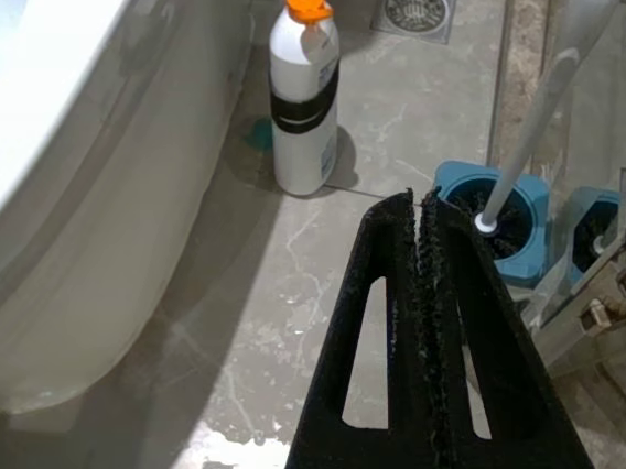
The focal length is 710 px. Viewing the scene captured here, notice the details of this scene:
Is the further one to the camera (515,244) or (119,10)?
(515,244)

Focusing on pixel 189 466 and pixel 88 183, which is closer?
pixel 88 183

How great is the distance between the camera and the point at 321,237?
729mm

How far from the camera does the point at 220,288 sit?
0.700m

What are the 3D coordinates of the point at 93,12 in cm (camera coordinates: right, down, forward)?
(-11.3, -11.4, 37.3)

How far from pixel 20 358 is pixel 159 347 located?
163 millimetres

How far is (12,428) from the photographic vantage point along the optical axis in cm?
64.1

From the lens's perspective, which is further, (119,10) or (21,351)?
(21,351)

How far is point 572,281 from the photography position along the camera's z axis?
470 millimetres

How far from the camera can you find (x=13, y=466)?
2.053ft

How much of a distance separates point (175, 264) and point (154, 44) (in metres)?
0.323

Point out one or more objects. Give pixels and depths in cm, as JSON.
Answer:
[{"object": "orange cap", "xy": [306, 1], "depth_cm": 53.1}]

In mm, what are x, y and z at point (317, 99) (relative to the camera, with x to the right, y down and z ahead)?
(4, -114, 610)

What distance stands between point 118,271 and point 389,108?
1.223ft

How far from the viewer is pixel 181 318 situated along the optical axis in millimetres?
685

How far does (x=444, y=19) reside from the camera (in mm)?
862

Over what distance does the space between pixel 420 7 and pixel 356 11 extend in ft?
0.259

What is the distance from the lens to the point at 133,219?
0.588 m
